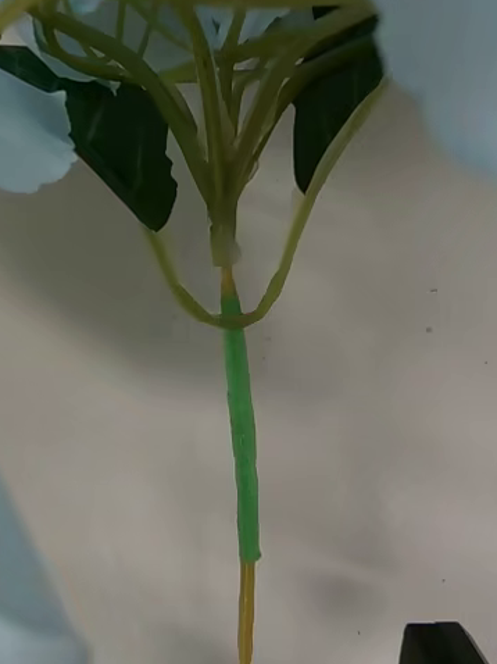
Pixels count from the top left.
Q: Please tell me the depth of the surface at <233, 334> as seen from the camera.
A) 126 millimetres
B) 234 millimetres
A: A
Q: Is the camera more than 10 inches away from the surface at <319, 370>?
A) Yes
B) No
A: B
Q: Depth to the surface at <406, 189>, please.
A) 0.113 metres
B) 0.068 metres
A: A
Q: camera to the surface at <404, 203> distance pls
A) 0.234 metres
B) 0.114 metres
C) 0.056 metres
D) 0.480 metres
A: B
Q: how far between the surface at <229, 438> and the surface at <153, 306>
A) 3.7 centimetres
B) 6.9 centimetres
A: A
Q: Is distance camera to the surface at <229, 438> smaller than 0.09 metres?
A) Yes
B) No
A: B
